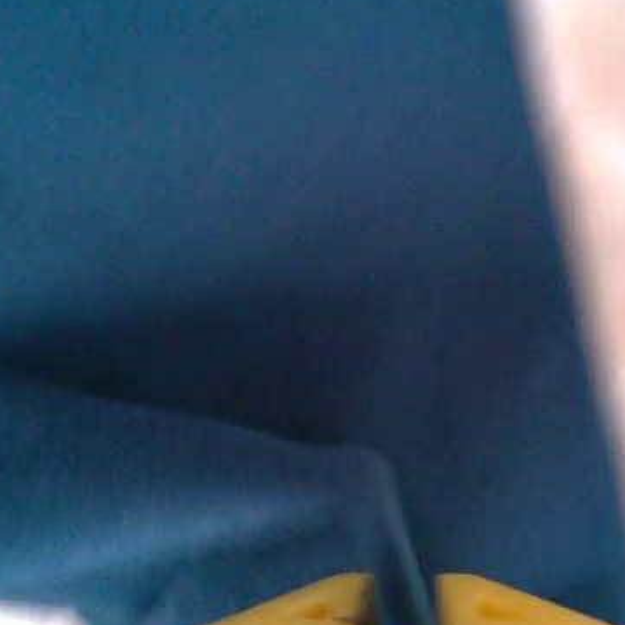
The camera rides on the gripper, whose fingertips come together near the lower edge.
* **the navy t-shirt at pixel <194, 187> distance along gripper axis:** 9.9 cm
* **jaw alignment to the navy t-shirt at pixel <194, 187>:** 5.1 cm left / 3.6 cm up
